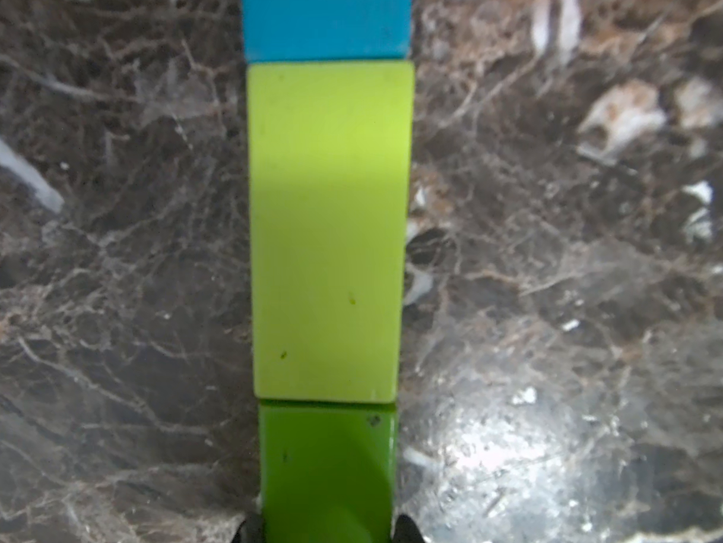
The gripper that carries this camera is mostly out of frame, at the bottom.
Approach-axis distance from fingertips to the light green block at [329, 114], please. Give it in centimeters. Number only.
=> 1.6
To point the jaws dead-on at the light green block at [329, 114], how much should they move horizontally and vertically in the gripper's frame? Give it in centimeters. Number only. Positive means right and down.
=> 0.2, -8.5
